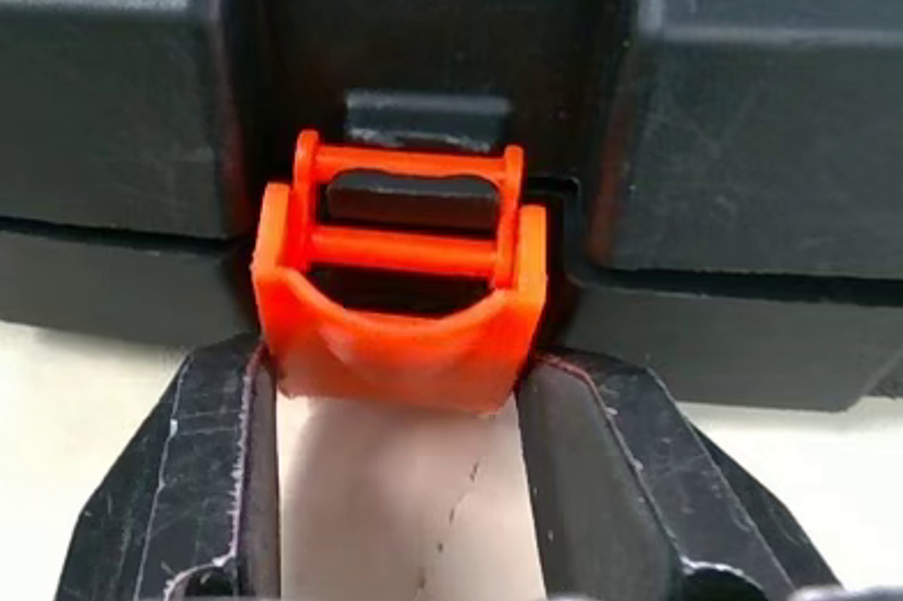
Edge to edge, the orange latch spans 27 mm.
